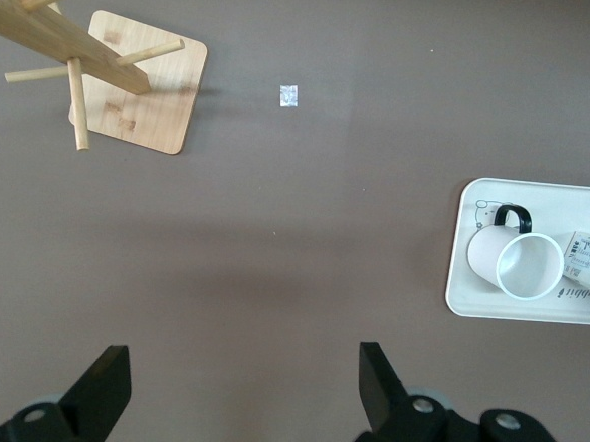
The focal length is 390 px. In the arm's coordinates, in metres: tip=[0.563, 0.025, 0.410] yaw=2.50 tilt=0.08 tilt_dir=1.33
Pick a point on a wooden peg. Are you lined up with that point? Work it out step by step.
Wooden peg: at (79, 109)
Where the gripper would land: (256, 203)
Error right in the picture ≈ -0.139 m
Error up in the picture ≈ 0.117 m
Picture right, in the arm's axes = (cos(yaw), sin(yaw)) = (cos(2.50), sin(2.50)) = (-0.801, 0.598)
Picture up, in the arm's axes = (-sin(yaw), cos(yaw)) = (-0.598, -0.801)
Move = error right × picture right + error up × picture up = -0.139 × (-0.801, 0.598) + 0.117 × (-0.598, -0.801) = (0.041, -0.177) m
Goal = tip + move = (0.563, 0.025) + (0.041, -0.177) = (0.604, -0.152) m
Length of the move = √(0.041² + (-0.177)²) = 0.182 m
Lined up (within 0.02 m)? 0.182 ≥ 0.02, so no
